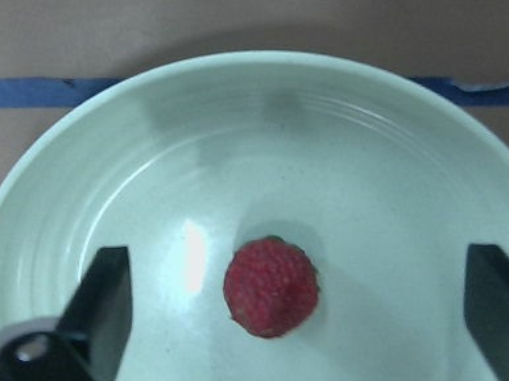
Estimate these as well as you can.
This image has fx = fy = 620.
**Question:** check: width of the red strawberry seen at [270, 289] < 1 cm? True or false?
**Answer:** false

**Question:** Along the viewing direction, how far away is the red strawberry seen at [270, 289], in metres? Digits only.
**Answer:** 0.20

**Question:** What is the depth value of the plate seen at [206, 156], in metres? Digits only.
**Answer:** 0.20

